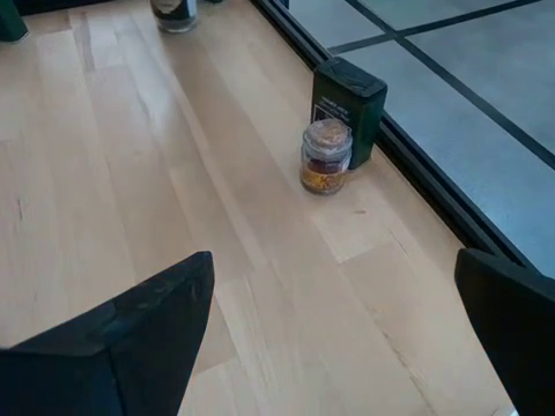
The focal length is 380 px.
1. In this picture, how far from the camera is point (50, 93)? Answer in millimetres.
418
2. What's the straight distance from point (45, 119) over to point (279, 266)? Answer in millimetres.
292
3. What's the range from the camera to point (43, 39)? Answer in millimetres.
483
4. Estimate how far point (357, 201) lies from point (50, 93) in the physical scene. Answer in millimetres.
352
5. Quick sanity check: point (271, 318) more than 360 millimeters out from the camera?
No.
